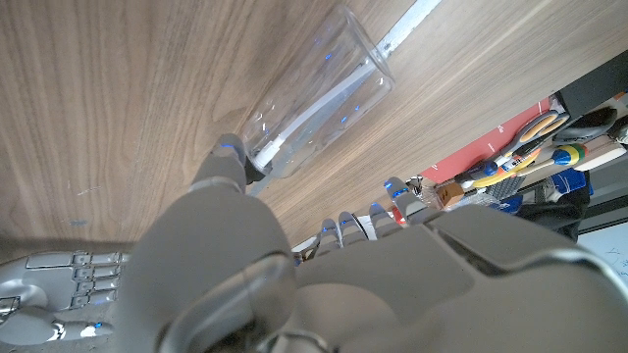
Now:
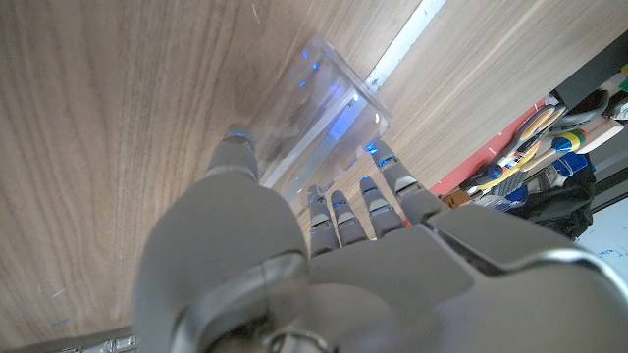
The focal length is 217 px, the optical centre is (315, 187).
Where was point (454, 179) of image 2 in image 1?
[450, 169]
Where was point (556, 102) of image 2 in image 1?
[562, 110]
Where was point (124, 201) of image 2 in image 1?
[152, 114]
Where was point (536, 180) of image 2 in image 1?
[532, 192]
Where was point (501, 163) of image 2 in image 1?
[498, 161]
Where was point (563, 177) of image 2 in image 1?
[559, 194]
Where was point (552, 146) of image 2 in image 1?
[552, 157]
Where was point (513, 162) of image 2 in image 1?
[511, 164]
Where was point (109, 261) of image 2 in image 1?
[130, 171]
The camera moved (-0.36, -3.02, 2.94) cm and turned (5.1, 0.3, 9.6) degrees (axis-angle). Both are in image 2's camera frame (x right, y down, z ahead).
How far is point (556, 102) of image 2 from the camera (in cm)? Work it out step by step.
Same point in image 1: (562, 110)
Lens distortion: small, but non-square pixels can throw off triangulation
Depth by eye ≈ 38.5 cm
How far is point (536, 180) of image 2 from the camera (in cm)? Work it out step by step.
Same point in image 1: (532, 192)
Lens distortion: small
Without the rotation = (532, 192) rotated by (-5.1, -0.3, -9.6) degrees = (529, 175)
Parallax in x = 529 - 536 = -7 px, too small to triangulate
Depth by eye ≈ 103.6 cm
